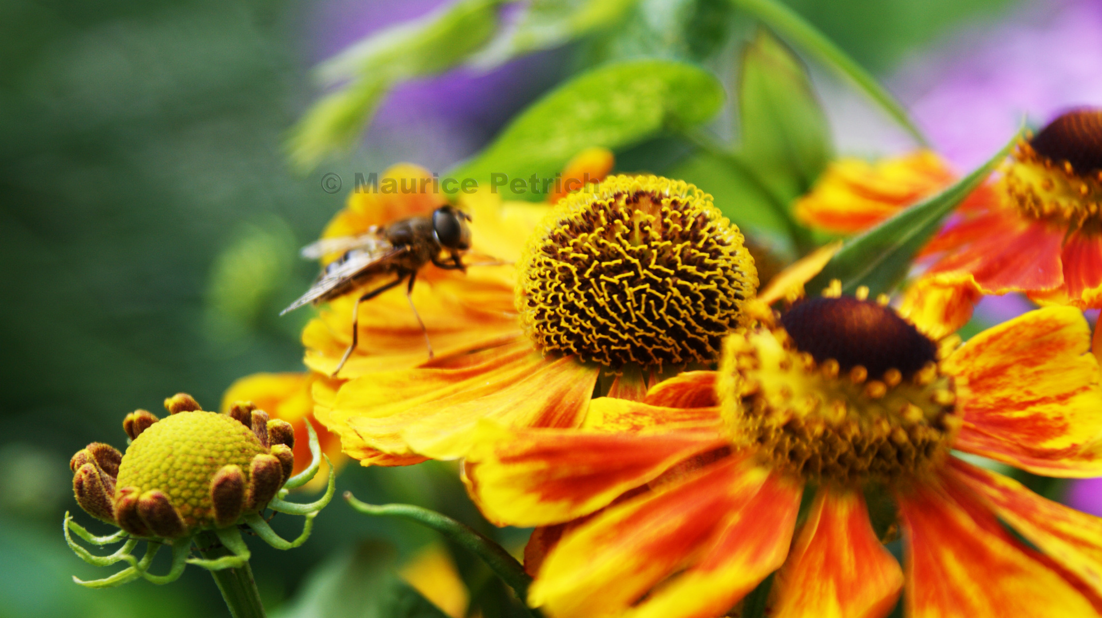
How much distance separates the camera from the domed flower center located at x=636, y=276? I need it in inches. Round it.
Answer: Somewhere near 4 inches.
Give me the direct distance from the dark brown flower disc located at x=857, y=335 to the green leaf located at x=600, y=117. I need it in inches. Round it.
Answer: Around 2 inches.
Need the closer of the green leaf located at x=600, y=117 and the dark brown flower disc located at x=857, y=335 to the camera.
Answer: Closer: the dark brown flower disc
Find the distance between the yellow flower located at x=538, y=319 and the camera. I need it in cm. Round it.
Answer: 10 centimeters or so.
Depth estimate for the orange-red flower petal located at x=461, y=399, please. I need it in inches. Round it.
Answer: 4 inches, roughly.
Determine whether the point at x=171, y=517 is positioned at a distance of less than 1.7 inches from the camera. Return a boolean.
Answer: false
